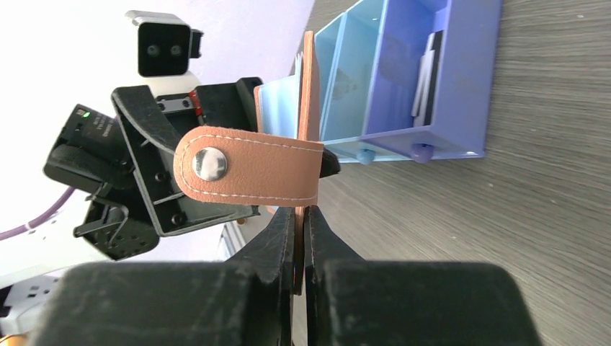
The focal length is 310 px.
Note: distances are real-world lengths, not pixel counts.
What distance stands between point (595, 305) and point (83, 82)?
2.546ft

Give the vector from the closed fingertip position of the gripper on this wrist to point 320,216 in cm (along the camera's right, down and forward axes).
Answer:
(0.8, 0.0, -2.8)

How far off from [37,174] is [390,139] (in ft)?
2.32

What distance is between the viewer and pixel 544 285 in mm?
202

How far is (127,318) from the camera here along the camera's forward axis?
30 millimetres

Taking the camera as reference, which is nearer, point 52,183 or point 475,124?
point 475,124

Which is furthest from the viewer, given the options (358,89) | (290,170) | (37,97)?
(37,97)

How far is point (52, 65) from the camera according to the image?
1.874 ft

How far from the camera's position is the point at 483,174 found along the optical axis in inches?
10.01

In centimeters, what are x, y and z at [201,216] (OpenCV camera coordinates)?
(-6.6, 2.7, 19.5)

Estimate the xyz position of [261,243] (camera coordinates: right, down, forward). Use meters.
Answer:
(-0.014, 0.021, 0.093)

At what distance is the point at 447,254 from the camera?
266 millimetres

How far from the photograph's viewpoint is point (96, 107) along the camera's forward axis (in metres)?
0.62

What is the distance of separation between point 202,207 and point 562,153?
24.2cm

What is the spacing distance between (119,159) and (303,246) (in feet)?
0.77

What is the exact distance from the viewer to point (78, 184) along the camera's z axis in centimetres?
26.8

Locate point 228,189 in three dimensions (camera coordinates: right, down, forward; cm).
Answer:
(-2.4, 0.5, 9.5)

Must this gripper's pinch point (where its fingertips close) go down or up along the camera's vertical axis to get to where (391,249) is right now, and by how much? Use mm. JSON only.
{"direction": "down", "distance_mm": 61}

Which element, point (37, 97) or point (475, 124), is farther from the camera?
point (37, 97)

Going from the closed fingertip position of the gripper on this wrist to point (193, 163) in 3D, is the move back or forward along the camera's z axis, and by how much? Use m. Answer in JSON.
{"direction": "back", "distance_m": 0.058}

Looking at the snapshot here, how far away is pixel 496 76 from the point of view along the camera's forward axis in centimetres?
26.4

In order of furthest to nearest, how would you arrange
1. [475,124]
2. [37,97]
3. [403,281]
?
[37,97], [475,124], [403,281]

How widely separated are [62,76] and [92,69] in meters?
0.05

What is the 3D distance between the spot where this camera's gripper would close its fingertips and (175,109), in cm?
14.0

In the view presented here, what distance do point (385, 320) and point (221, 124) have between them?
8.98 inches

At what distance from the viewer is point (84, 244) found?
31.5 centimetres

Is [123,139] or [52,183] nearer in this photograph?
[123,139]
